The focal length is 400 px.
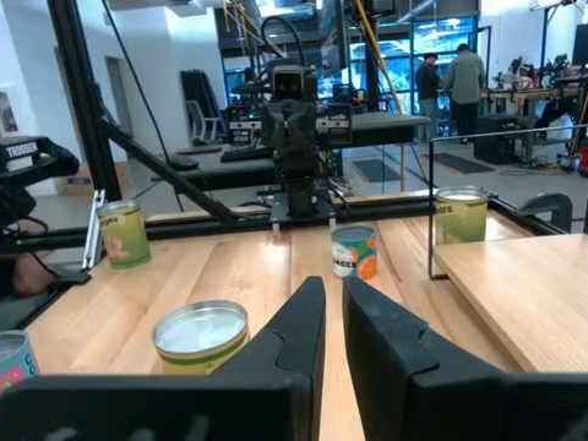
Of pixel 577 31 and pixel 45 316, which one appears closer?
pixel 45 316

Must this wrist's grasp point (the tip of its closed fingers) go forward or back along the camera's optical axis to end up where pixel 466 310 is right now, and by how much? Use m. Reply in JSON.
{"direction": "forward", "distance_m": 0.333}

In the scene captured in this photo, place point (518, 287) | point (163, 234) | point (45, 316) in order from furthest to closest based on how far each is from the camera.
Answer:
point (163, 234) > point (45, 316) > point (518, 287)

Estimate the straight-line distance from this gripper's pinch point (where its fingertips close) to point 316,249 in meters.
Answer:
0.547

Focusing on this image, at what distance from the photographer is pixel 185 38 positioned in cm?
446.2

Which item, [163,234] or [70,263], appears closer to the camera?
[70,263]

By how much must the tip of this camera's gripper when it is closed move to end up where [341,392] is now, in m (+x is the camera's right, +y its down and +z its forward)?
(0.028, 0.129, 0.234)

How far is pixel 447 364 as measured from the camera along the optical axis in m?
0.061

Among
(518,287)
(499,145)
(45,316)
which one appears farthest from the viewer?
(499,145)

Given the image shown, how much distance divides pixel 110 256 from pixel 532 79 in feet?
15.264

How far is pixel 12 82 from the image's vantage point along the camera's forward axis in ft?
13.087

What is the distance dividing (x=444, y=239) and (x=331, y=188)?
31.0 cm

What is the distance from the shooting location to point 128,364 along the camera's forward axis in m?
0.411

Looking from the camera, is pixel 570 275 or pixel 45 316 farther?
pixel 45 316

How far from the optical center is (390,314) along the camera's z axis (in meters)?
0.081

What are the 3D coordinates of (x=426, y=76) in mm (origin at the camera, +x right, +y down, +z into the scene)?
(1425, -1541, 4267)

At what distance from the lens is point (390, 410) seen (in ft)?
0.239

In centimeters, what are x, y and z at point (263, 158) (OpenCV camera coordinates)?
(-8.6, -17.8, 115.9)

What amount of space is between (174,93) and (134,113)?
1.699 feet

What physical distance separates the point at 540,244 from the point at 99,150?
70.4cm

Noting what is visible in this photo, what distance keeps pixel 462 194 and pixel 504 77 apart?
4360mm

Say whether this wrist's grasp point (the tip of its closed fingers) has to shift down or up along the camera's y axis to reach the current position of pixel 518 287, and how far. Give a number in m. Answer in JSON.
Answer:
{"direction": "down", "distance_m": 0.047}

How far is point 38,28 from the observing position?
164.11 inches

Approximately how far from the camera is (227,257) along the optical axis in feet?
2.158

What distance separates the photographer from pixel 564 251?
0.456m

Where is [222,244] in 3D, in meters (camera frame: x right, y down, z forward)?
(-0.128, 0.043, 0.723)

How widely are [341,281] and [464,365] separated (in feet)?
1.598
